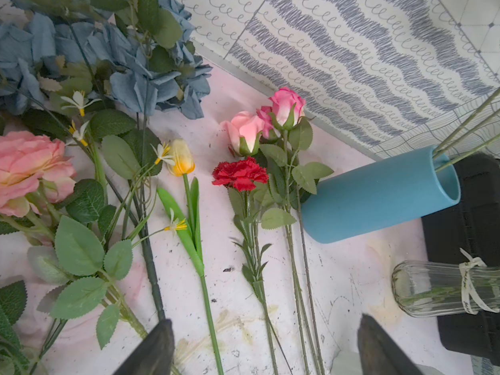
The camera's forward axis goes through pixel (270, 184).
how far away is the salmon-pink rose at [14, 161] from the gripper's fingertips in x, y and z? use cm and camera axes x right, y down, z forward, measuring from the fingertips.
(-19.2, -6.4, 11.0)

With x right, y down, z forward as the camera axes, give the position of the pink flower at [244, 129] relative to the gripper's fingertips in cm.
(-3.1, -11.8, 28.4)

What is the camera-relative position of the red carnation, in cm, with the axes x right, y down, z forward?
(-3.7, -0.7, 33.3)

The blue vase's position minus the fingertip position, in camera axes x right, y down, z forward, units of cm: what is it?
(15.9, -4.0, 23.5)

